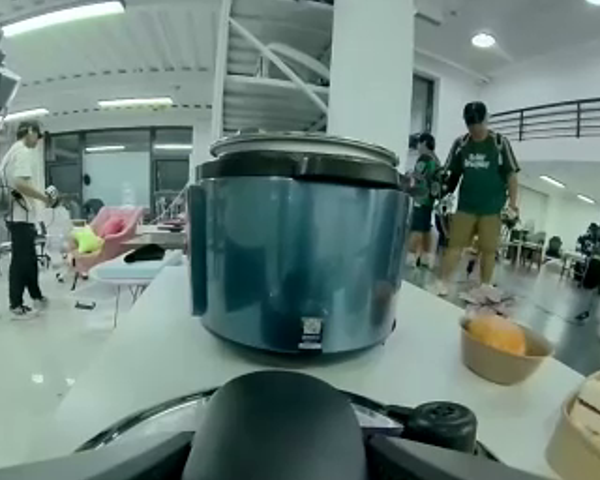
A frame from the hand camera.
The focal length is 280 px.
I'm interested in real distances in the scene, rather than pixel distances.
Operator: I want to know how far the spot at <327, 62> is from the spot at <141, 349>. Use a full sentence.
Robot: The distance separating the spot at <327, 62> and the spot at <141, 349> is roughly 1.86 meters.
Operator: What depth would a depth sensor at the camera report for the spot at <327, 62>? Use a full sentence.
Robot: The range from the camera to the spot at <327, 62> is 1.66 meters.
Operator: Give the 3D distance separating the spot at <205, 53> and the spot at <315, 40>. Use a full sentence.
Robot: distance from the spot at <205, 53> to the spot at <315, 40> is roughly 2.79 meters
Operator: Would the spot at <205, 53> be more than 1 meter from the camera in this shot?
Robot: Yes.
Operator: i need the depth for the spot at <499, 192>
Use a full sentence.
Robot: Looking through the camera, the spot at <499, 192> is about 2.09 meters away.
